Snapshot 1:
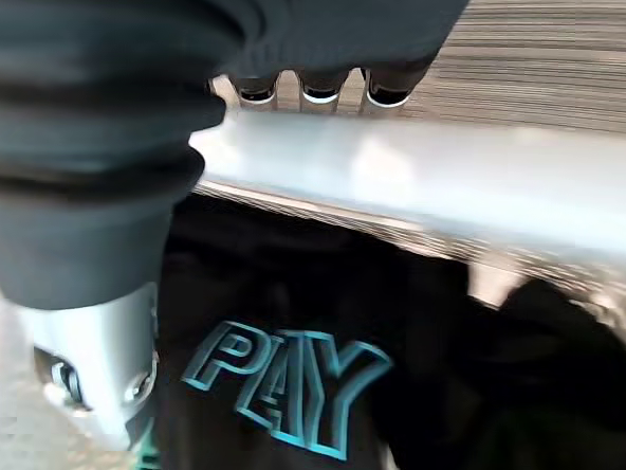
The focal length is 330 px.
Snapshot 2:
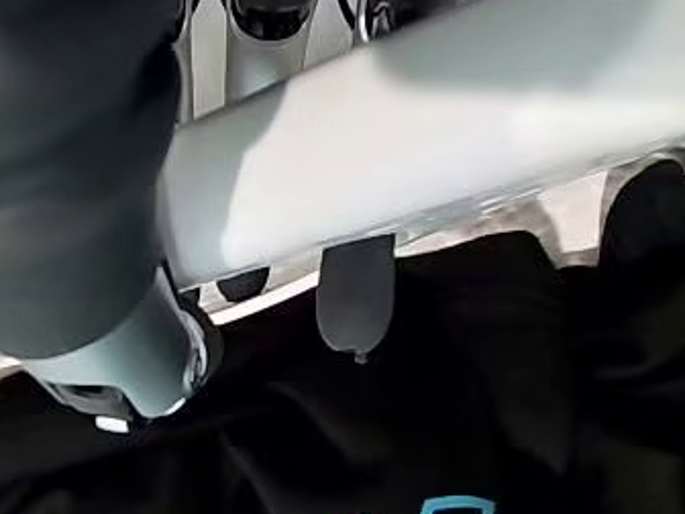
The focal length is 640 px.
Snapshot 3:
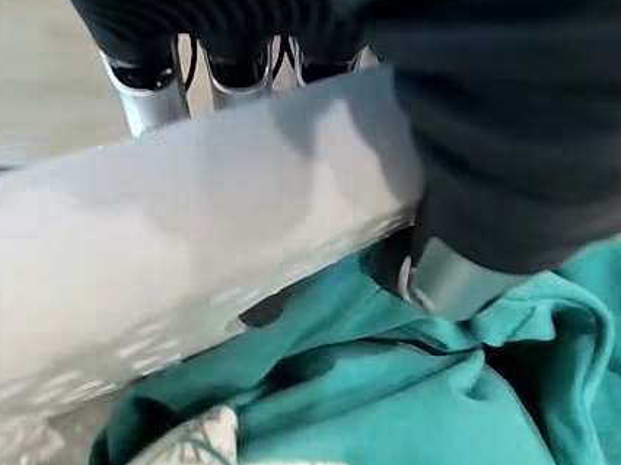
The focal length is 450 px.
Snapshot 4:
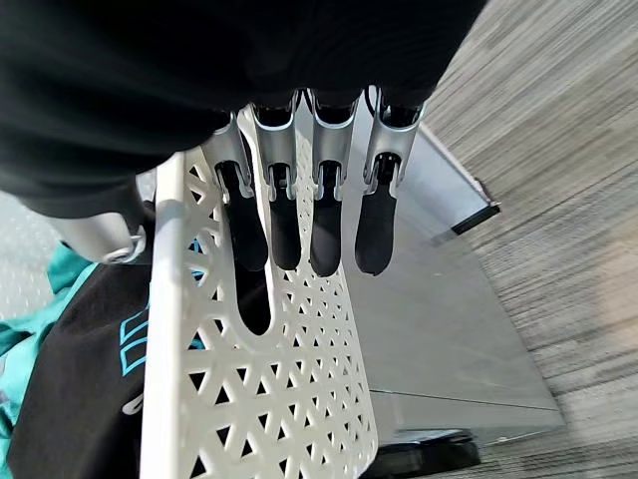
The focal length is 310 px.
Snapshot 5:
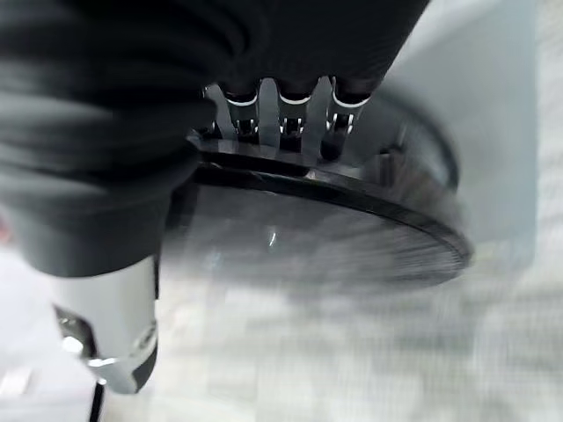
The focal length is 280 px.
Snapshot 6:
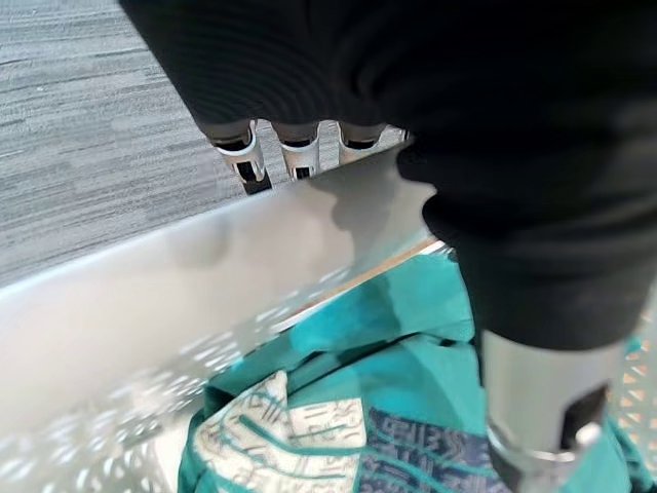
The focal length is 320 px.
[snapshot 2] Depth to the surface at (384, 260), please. 14.1 cm
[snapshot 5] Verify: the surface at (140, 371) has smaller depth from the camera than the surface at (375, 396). yes
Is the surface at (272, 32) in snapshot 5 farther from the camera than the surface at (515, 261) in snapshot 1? no
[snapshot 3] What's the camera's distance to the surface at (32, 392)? 7.2 cm
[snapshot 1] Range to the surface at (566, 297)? 14.6 cm
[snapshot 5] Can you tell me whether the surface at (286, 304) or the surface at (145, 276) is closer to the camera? the surface at (145, 276)
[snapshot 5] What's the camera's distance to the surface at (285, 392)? 61.7 cm
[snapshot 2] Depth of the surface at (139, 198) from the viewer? 6.8 cm
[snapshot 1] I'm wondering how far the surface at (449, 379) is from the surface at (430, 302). 3.6 cm
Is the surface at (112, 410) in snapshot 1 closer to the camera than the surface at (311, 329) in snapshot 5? yes
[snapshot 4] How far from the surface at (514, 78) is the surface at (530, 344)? 85.3 cm
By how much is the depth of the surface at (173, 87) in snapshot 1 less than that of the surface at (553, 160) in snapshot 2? 3.6 cm
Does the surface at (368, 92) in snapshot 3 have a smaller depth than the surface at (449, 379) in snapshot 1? yes
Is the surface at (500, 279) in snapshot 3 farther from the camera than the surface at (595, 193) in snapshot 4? no
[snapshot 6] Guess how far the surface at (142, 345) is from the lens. 7.2 cm
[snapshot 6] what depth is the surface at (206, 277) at 7.1 cm
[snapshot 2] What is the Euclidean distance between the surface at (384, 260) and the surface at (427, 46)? 6.3 cm
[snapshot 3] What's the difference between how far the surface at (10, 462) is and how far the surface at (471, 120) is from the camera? 4.8 cm
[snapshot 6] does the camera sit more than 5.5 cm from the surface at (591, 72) no
